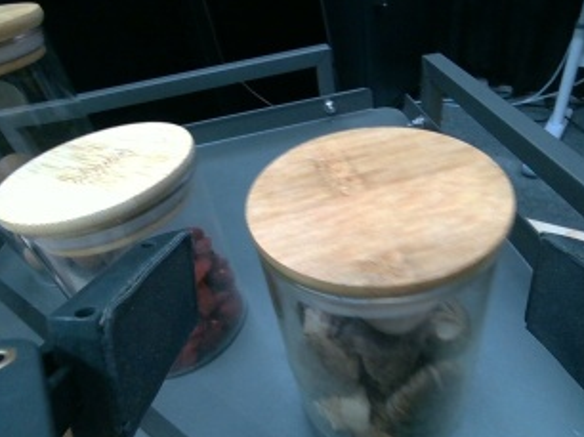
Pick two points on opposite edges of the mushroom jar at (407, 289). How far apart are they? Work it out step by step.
True size ≈ 5.3 cm
Edges: (270, 289), (487, 289)
Size in pixels = 487 − 270 = 217 px
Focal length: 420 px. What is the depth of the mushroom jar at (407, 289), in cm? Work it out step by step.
Depth = focal length × true size ÷ size in pixels = 420 × 5.3 ÷ 217 = 10.3 cm
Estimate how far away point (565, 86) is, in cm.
148.9
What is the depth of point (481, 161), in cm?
11.1
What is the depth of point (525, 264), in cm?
19.6
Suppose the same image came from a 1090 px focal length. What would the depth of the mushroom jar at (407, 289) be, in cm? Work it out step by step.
Depth = focal length × true size ÷ size in pixels = 1090 × 5.3 ÷ 217 = 26.6 cm
